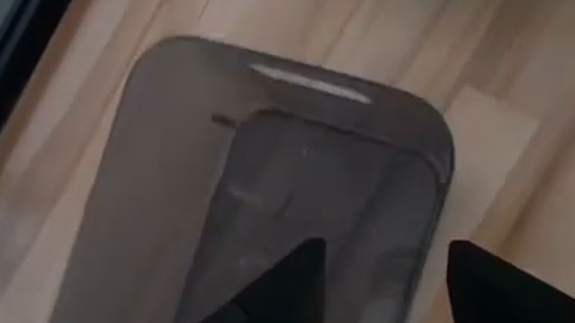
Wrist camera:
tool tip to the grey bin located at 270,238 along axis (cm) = 14.5
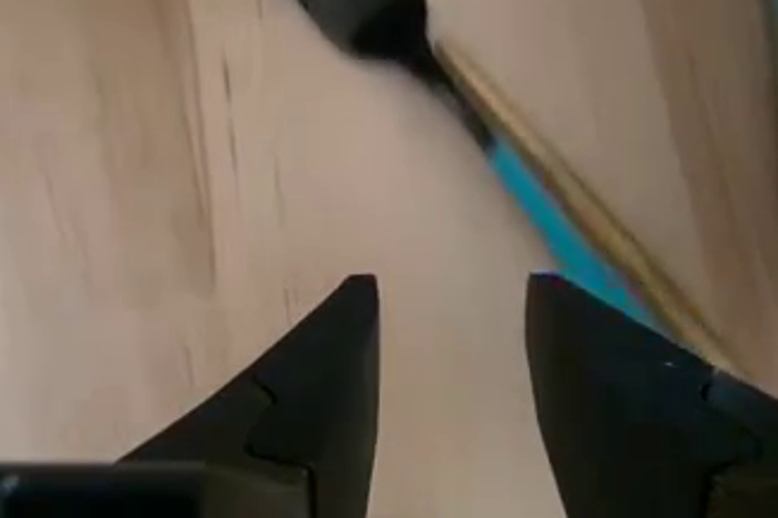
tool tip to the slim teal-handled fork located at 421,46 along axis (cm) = 8.1
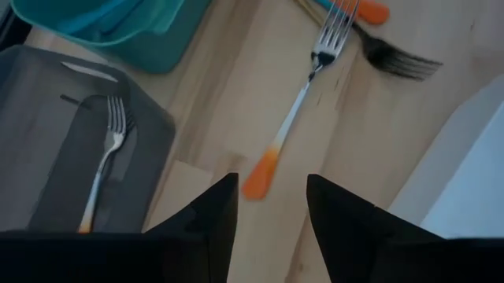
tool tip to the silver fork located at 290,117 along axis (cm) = 13.8
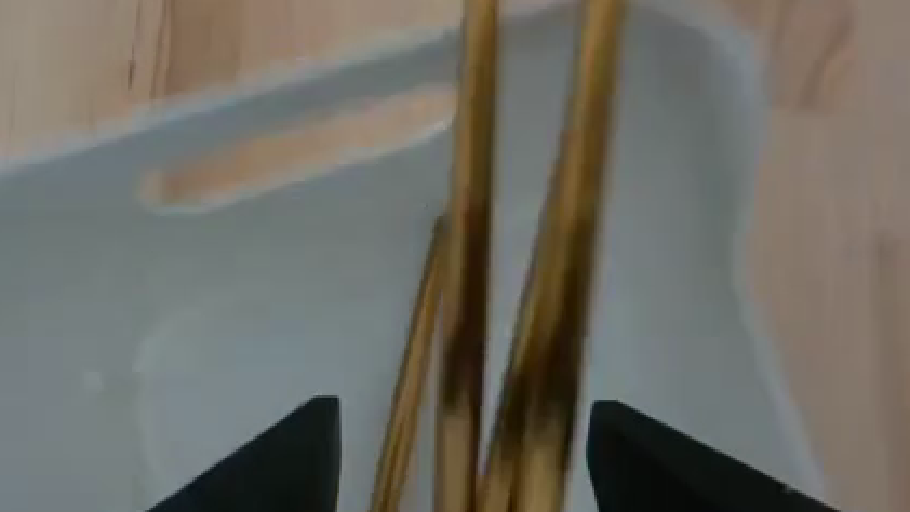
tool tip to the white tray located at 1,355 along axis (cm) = 6.4
